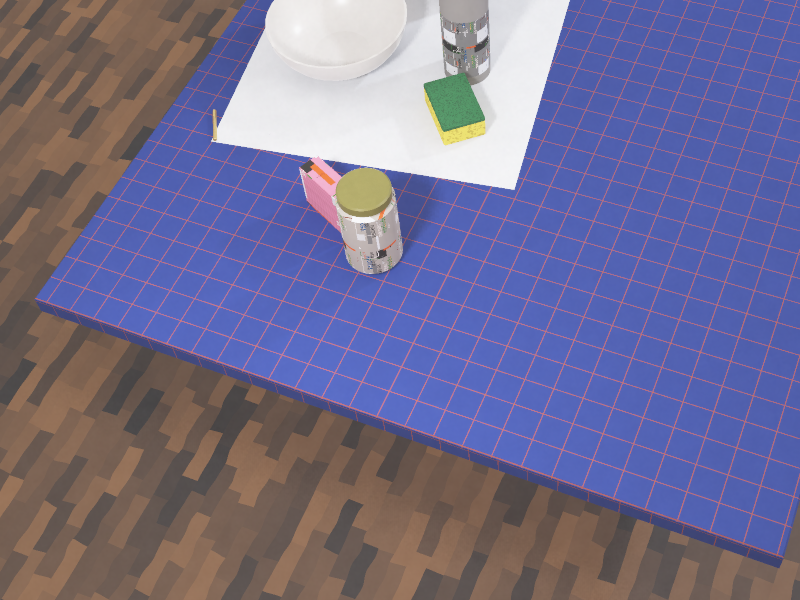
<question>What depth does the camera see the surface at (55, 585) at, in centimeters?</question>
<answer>223 cm</answer>
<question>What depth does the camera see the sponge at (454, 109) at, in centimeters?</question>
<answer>159 cm</answer>
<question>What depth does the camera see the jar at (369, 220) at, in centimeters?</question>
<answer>140 cm</answer>
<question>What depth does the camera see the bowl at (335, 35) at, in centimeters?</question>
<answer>173 cm</answer>
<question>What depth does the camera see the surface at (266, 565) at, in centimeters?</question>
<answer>222 cm</answer>
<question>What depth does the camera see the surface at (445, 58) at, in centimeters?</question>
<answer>164 cm</answer>
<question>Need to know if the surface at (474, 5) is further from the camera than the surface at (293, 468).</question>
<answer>no</answer>
